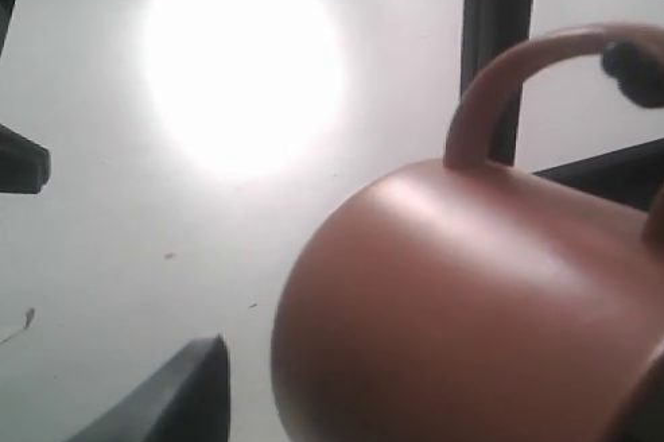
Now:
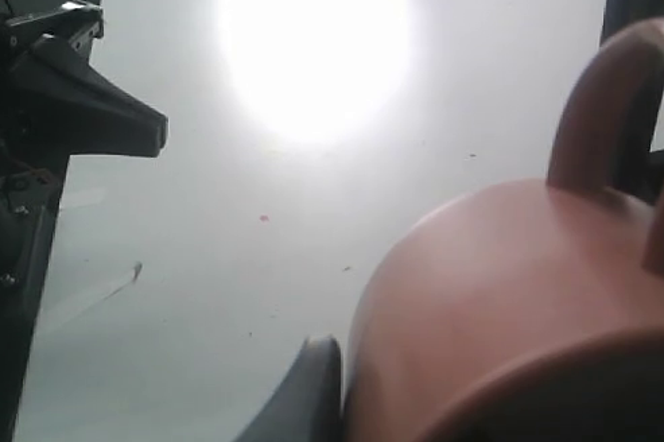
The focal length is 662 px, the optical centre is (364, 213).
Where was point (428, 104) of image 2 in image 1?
[341, 137]
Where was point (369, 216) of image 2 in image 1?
[279, 250]
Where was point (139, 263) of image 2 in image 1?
[31, 309]
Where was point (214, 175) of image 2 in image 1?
[118, 213]
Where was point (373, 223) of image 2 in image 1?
[283, 257]
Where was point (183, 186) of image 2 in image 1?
[84, 226]
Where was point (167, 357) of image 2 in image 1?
[59, 409]
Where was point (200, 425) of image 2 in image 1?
out of view
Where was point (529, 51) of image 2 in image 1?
[440, 84]
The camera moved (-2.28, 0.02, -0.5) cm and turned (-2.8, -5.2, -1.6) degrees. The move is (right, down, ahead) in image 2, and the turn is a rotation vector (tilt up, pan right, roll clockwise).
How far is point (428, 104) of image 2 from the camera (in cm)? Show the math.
Match in image 1: (341, 137)
Lens distortion: small
Without the rotation = (341, 137) rotated by (2.8, 5.2, 1.6) degrees = (404, 104)
Disparity in x = 404 - 428 = -24 px
Pixels from centre = 404 - 364 = 40 px
Depth = (focal length * move right - pixels from centre * move ahead) / disparity = (662 * (-2.28) - 40 * (-0.5)) / (-24) = (-1509.36 - (-20)) / (-24) = -1489.36 / (-24) = 62.1 cm
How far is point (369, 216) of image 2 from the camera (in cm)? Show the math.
Match in image 1: (279, 250)
Lens distortion: small
Without the rotation = (279, 250) rotated by (2.8, 5.2, 1.6) degrees = (339, 216)
Disparity in x = 339 - 369 = -30 px
Pixels from centre = 339 - 364 = -25 px
Depth = (focal length * move right - pixels from centre * move ahead) / disparity = (662 * (-2.28) - (-25) * (-0.5)) / (-30) = (-1509.36 - 12.5) / (-30) = -1521.86 / (-30) = 50.7 cm
